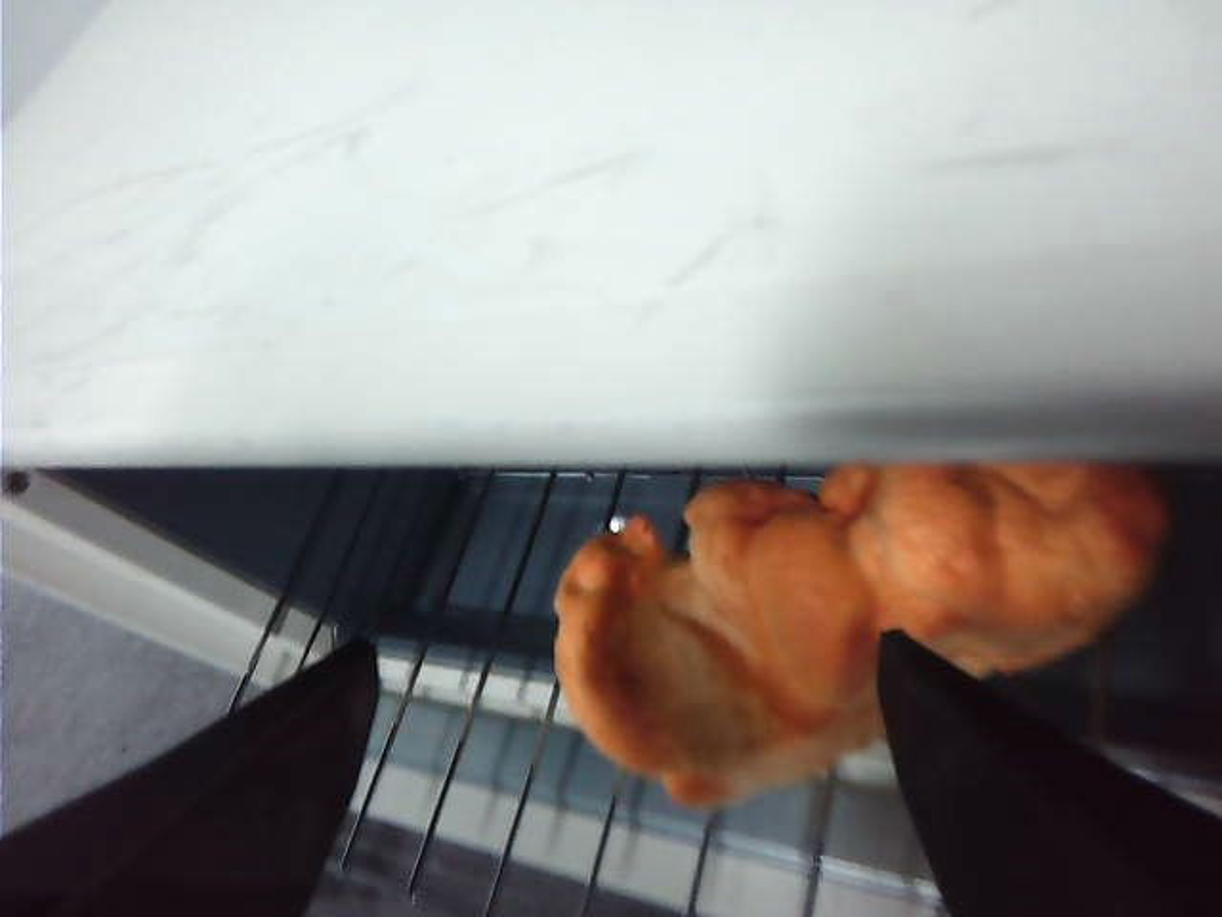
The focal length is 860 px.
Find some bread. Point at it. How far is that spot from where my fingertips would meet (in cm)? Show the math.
Where the fingertips would meet: at (633, 662), depth ~ 12.3 cm
Bread: at (715, 667), depth ~ 14.9 cm
Forward = object depth - fingertip depth = 14.9 - 12.3 = 2.6 cm
Right of the fingertips ~ 1.4 cm
Down from the fingertips ~ 0.7 cm
Total distance = sqrt(forward**2 + right**2 + down**2) = sqrt(2.6**2 + 1.4**2 + 0.7**2) = 3.0 cm
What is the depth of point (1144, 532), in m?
0.123
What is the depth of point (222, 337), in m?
0.111
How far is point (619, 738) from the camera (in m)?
0.151
